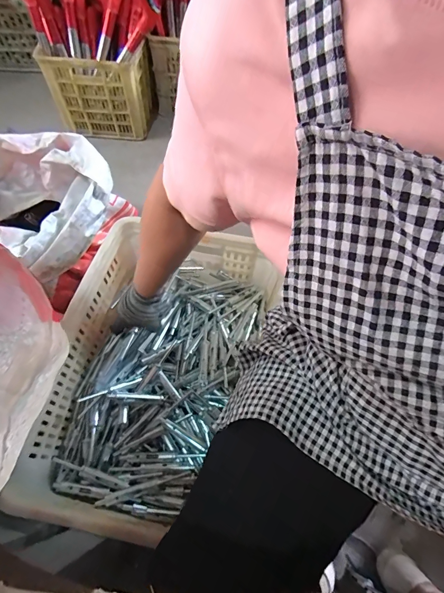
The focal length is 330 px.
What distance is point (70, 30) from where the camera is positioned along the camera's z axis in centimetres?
98.3

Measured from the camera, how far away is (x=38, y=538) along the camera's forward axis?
0.37 metres

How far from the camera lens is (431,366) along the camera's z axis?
0.673 ft

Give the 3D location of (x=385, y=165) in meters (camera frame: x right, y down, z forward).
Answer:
(0.083, -0.066, 0.167)

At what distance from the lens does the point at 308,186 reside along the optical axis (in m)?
0.20

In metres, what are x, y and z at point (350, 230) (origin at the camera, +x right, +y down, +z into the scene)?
(0.076, -0.040, 0.197)

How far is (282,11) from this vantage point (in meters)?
0.17

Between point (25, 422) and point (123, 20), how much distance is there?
3.934 feet

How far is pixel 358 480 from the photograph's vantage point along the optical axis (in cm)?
33.1

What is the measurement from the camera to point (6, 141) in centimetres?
74.7

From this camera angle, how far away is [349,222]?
0.20 metres

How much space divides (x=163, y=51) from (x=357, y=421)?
125.6cm

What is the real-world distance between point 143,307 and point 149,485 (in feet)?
1.00

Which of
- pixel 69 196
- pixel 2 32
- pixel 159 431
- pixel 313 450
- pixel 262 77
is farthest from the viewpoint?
pixel 2 32

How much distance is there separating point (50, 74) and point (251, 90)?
1168mm

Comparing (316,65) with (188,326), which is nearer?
(316,65)

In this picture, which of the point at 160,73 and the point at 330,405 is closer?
the point at 330,405

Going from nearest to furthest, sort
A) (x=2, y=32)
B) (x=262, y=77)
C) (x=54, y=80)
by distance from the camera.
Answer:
(x=262, y=77)
(x=54, y=80)
(x=2, y=32)

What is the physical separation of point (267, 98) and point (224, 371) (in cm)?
54.2

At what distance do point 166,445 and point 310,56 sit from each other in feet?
2.11

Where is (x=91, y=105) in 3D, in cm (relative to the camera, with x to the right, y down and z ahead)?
(-44.1, -64.2, 111.1)

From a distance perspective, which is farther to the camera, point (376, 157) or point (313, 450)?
point (313, 450)

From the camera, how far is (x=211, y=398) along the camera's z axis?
2.167ft
